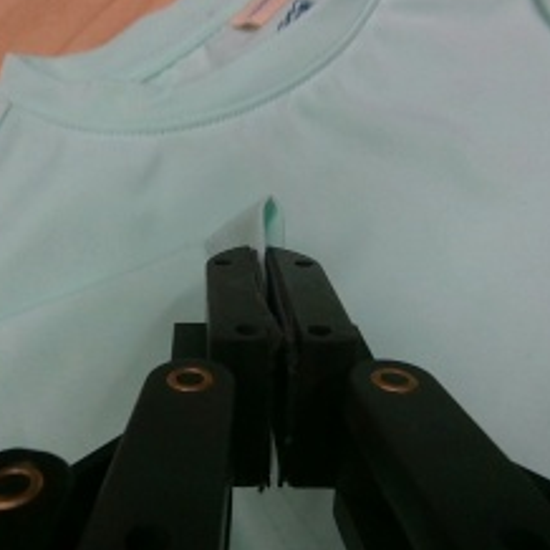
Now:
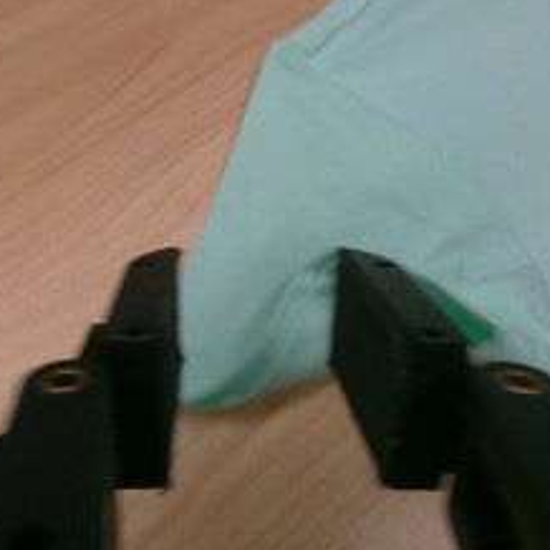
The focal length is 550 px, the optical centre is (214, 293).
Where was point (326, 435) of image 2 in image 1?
out of view
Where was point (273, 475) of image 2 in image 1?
out of view
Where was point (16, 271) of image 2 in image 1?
out of view
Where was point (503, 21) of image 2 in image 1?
[145, 223]
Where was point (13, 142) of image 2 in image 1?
out of view
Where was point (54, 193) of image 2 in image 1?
out of view
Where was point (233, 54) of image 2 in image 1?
out of view
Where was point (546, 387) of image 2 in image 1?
on the gripper
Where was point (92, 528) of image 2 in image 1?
on the gripper
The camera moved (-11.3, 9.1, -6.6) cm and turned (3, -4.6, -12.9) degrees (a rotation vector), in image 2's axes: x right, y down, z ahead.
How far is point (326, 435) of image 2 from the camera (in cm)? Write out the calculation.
Same point in image 1: out of view, so can't triangulate
Depth by eye ≈ 15.0 cm
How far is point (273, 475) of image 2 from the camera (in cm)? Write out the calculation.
Same point in image 1: out of view, so can't triangulate
Depth by eye ≈ 14.7 cm
